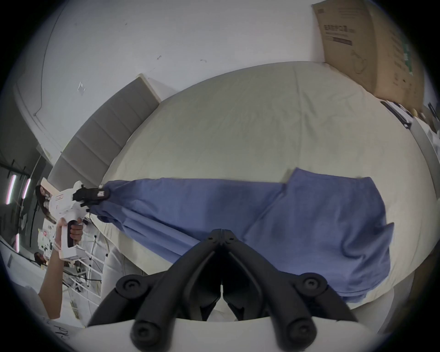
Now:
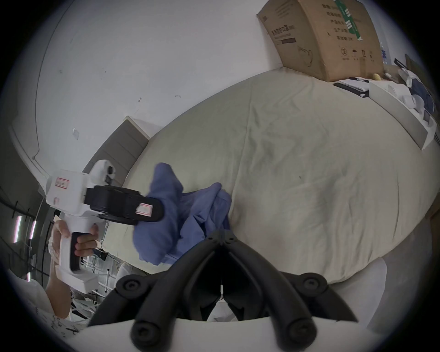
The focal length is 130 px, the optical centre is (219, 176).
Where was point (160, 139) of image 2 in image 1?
[175, 103]
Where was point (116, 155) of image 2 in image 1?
[120, 114]
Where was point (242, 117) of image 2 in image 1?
[291, 98]
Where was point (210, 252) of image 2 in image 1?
on the gripper
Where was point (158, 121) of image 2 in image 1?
[175, 84]
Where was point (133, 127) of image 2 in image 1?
[145, 86]
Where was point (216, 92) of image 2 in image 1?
[248, 66]
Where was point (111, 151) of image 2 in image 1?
[115, 108]
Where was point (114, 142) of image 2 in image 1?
[121, 100]
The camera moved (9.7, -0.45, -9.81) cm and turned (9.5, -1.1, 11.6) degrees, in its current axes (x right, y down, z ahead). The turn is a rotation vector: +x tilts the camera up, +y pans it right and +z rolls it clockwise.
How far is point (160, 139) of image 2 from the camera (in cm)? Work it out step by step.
In image 1: (175, 103)
Lens distortion: too large to triangulate
Depth by eye ≈ 91.9 cm
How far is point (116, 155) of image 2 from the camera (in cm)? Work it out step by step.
In image 1: (120, 114)
Lens distortion: too large to triangulate
Depth by eye ≈ 88.6 cm
